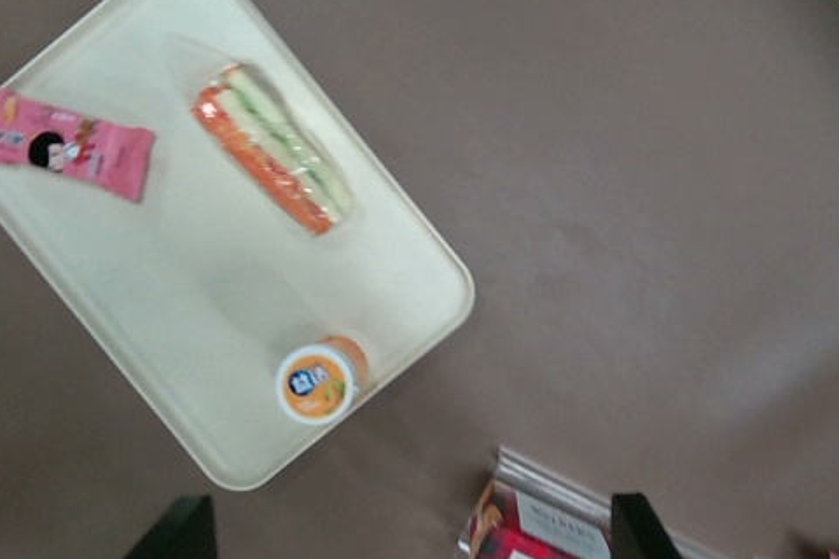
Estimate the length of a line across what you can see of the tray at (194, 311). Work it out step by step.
Actual size ~ 27.4 cm
Edges: (84, 325), (342, 113)
Size in pixels = sqrt((342 - 84)**2 + (325 - 113)**2) = 334 px
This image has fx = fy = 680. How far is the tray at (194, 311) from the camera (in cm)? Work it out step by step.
Distance from the camera = focal length * actual size / size in pixels = 680 * 27.4 / 334 = 55.8 cm
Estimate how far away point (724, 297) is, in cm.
54.5
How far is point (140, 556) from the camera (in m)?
0.11
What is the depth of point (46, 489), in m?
0.55
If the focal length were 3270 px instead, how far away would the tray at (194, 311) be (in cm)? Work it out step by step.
Distance from the camera = focal length * actual size / size in pixels = 3270 * 27.4 / 334 = 268.3 cm
